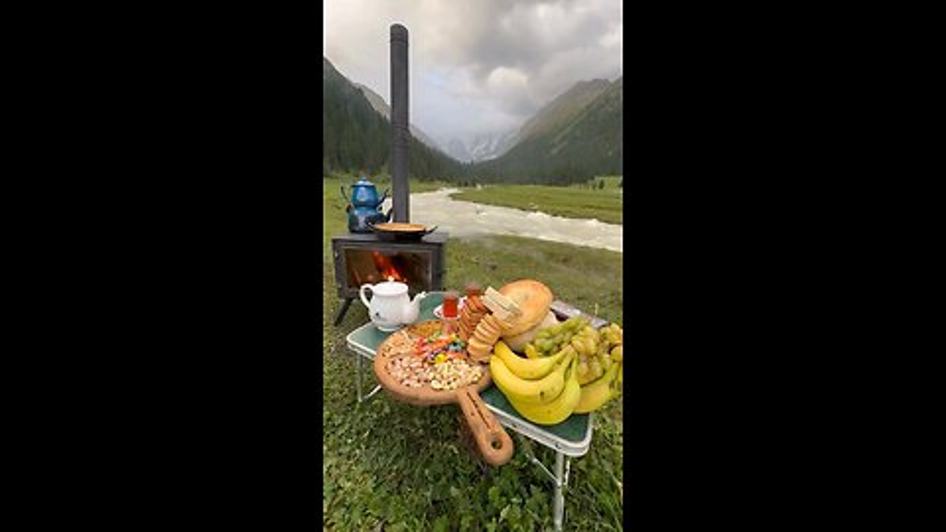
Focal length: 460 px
Question: I want the one farther from the camera, the banana bunch seen at [562, 373] or the round wooden tray.
Answer: The round wooden tray.

Question: I want to know how far the stove chimney pipe is from the camera.
Answer: 2.29 m.

Question: From the camera's point of view, is the white teapot or the blue kettle farther away?
Answer: The blue kettle.

Question: How much is the distance from the round wooden tray seen at [399, 351] to the banana bunch seen at [562, 373]?
Answer: 0.51 m.

Question: How far off is pixel [491, 339] from whoever took this picture?
Answer: 1.26 m.

Question: I need to know which is nearer the camera, pixel [578, 361] or pixel [489, 166].
Answer: Pixel [578, 361].

Question: What is the depth value of pixel [594, 379]?
Answer: 1.11 m.

Question: How far from the stove chimney pipe seen at [399, 123] is the blue kettle seen at [365, 205]?
Answer: 0.45 m.

